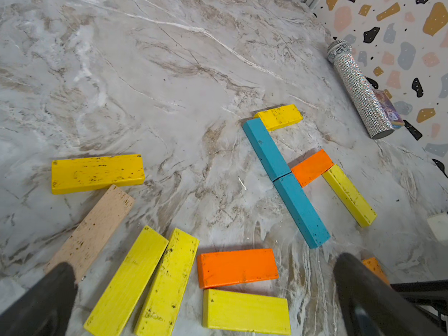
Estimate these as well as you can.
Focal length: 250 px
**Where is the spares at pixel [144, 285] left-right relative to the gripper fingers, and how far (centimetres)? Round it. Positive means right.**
-5

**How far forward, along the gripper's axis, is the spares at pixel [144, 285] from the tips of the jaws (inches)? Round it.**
3

